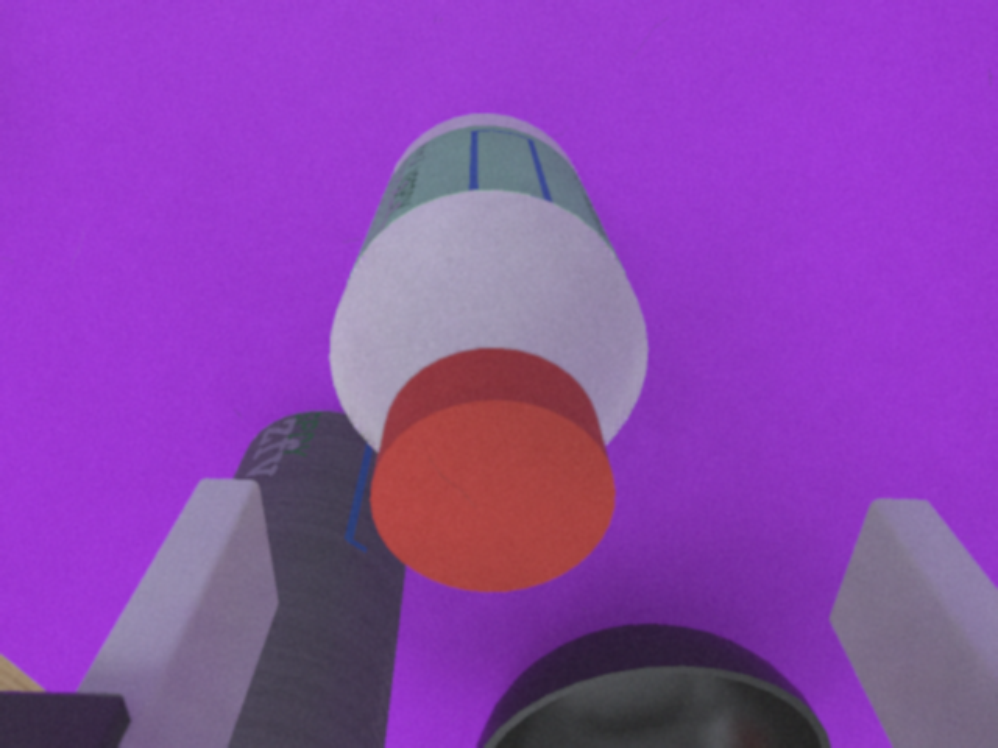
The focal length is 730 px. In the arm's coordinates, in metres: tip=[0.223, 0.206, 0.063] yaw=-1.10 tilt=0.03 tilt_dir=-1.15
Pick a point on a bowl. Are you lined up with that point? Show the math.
Bowl: pixel (652, 698)
Where the gripper would land: (552, 496)
Gap right in the image ≈ 0.059 m
Gap up in the image ≈ -0.176 m
Image right, in the arm's axes = (cos(yaw), sin(yaw)) = (cos(-1.10), sin(-1.10)) = (0.454, -0.891)
Image up, in the arm's axes = (-sin(yaw), cos(yaw)) = (0.891, 0.454)
Move = gap right * image right + gap up * image up = 0.059 * (0.454, -0.891) + (-0.176) * (0.891, 0.454) = (-0.130, -0.132) m
New position = tip + move = (0.223, 0.206) + (-0.130, -0.132) = (0.093, 0.074) m
Length of the move = sqrt((-0.130)^2 + (-0.132)^2) = 0.185 m
Lined up (within 0.02 m)? 0.185 >= 0.02, so no
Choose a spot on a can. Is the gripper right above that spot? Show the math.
Can: pixel (322, 591)
Where the gripper would land: (552, 496)
Gap right in the image ≈ -0.044 m
Gap up in the image ≈ -0.048 m
Image right, in the arm's axes = (cos(yaw), sin(yaw)) = (cos(-1.10), sin(-1.10)) = (0.454, -0.891)
Image up, in the arm's axes = (-sin(yaw), cos(yaw)) = (0.891, 0.454)
Move = gap right * image right + gap up * image up = -0.044 * (0.454, -0.891) + (-0.048) * (0.891, 0.454) = (-0.063, 0.017) m
New position = tip + move = (0.223, 0.206) + (-0.063, 0.017) = (0.160, 0.223) m
Length of the move = sqrt((-0.063)^2 + 0.017^2) = 0.065 m
Lined up (within 0.02 m)? 0.065 >= 0.02, so no
